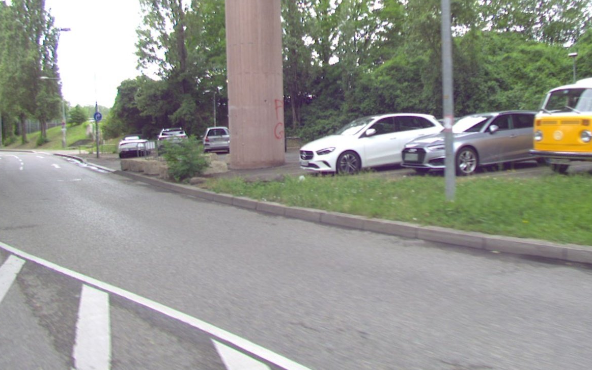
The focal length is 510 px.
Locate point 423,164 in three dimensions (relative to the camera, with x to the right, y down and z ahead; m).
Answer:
(3.02, -0.47, 11.83)

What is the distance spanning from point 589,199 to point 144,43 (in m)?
37.2

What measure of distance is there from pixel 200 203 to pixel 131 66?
3478cm

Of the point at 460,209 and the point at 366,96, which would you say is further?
the point at 366,96

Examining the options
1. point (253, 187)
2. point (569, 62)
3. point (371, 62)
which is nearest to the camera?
point (253, 187)

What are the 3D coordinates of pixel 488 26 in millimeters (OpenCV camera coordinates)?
(13732, -10972, 34757)

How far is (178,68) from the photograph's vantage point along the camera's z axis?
1789 inches

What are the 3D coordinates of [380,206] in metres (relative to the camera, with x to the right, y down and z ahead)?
(1.45, 0.35, 8.67)

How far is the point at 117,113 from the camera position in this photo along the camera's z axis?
46752 millimetres

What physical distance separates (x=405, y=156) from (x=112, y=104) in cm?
4127

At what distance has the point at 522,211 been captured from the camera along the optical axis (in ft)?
24.4

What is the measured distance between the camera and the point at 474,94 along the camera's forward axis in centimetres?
2928

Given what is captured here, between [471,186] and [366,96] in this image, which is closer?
[471,186]

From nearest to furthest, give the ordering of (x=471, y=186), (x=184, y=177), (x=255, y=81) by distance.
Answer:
(x=471, y=186), (x=184, y=177), (x=255, y=81)

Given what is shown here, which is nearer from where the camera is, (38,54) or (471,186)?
(471,186)

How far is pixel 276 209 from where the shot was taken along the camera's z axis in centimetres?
1025

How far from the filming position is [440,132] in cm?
1194

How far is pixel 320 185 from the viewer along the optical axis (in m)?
11.1

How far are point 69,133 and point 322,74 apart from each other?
149 ft

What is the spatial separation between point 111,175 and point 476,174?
14254 millimetres

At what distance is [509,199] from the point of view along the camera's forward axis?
763 centimetres

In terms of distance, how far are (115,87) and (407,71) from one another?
26.7 meters

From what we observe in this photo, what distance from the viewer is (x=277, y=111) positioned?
1779 cm
